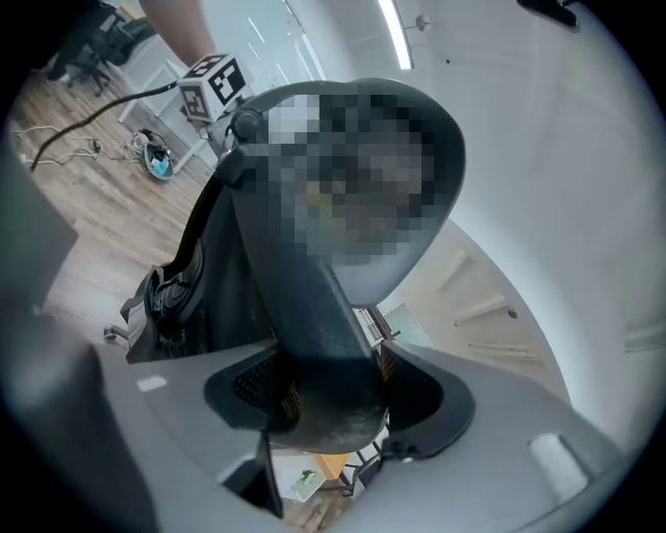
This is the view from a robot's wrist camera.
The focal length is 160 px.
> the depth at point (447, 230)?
1.47 m.
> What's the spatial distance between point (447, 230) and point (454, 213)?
0.19 m.
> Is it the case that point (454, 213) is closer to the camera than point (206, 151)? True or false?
True.
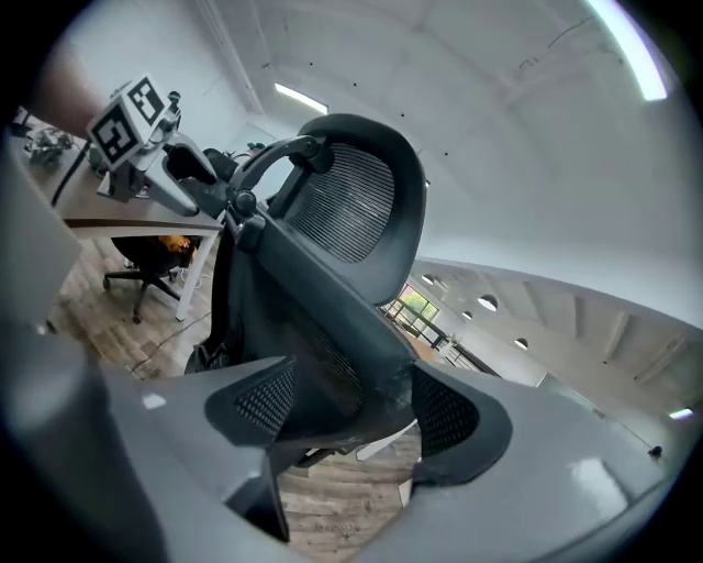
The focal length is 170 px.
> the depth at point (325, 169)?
0.20 m.
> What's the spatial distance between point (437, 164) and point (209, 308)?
4.09 m.
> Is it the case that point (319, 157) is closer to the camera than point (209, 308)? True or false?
True.
